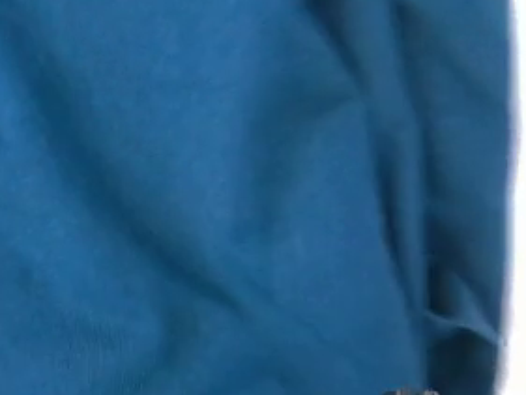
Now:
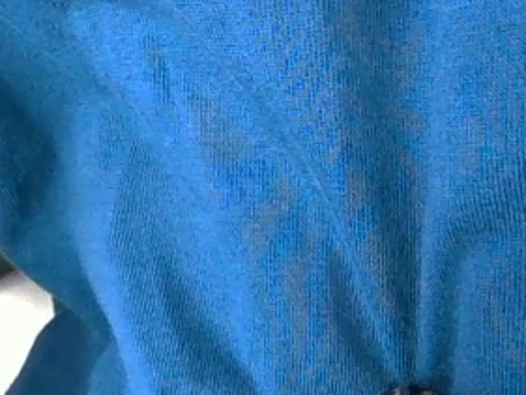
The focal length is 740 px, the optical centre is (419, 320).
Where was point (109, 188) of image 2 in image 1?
out of view
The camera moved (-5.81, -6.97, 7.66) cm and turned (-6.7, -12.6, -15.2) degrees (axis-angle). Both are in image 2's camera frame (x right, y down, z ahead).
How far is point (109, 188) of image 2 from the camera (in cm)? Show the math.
Same point in image 1: out of view, so can't triangulate
Depth ≈ 15.7 cm
